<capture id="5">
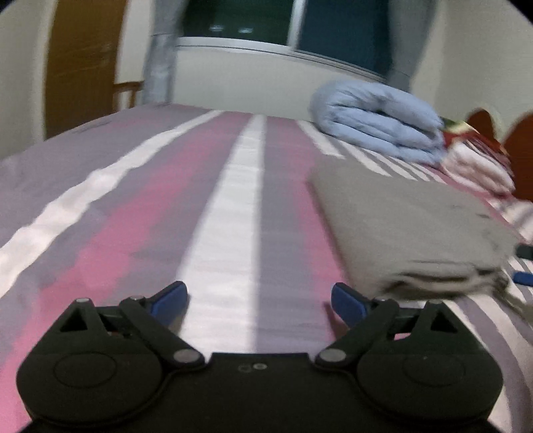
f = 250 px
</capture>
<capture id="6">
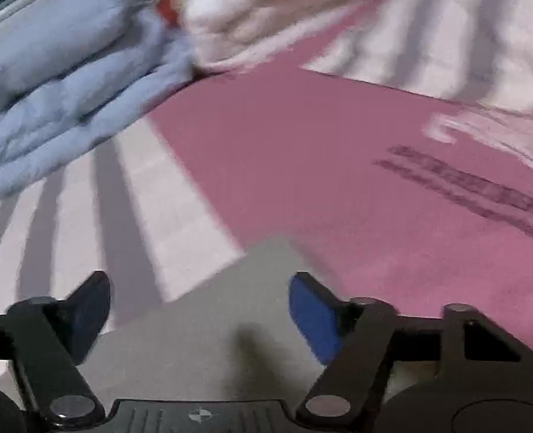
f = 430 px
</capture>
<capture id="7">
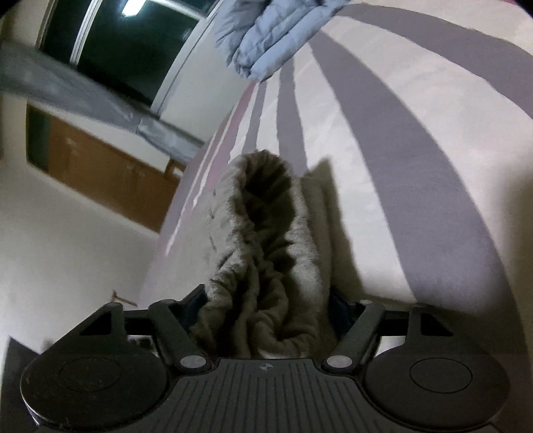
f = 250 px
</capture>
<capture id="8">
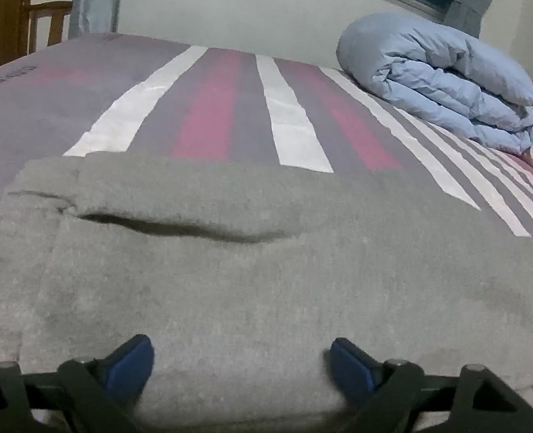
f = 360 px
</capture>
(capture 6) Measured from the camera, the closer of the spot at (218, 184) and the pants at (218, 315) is the pants at (218, 315).
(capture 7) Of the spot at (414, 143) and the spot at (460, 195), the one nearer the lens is the spot at (460, 195).
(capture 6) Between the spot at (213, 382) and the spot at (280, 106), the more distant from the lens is the spot at (280, 106).
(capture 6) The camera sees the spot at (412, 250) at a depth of 24.9 cm.
